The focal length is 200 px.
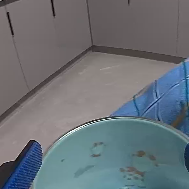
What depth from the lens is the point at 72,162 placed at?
299mm

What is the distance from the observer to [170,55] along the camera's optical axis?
155.7 cm

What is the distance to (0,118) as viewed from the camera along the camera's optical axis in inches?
47.47

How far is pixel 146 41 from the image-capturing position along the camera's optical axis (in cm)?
160.0

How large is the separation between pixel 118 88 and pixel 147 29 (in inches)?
22.14

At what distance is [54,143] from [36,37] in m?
1.178

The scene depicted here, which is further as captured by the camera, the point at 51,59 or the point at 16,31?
the point at 51,59

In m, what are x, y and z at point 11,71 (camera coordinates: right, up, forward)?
(-0.534, 0.144, 1.185)

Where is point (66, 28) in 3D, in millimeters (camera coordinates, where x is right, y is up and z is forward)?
(-235, 532, 1535)

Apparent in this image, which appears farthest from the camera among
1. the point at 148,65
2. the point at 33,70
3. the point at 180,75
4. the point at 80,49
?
the point at 80,49

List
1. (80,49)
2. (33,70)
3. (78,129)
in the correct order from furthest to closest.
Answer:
1. (80,49)
2. (33,70)
3. (78,129)

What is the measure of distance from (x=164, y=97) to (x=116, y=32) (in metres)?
1.454

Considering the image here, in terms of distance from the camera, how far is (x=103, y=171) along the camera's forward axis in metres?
0.342

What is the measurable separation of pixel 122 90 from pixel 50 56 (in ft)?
1.978

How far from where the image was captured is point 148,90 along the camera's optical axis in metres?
0.445

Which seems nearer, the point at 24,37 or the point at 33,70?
the point at 24,37

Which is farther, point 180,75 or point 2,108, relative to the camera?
point 2,108

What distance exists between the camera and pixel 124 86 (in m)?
1.428

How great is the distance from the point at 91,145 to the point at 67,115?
955 mm

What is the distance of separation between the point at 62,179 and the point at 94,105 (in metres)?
1.018

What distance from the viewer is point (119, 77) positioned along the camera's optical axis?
152.7cm

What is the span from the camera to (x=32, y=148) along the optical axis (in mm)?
101

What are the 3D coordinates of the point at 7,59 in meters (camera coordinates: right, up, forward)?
(-0.542, 0.214, 1.134)
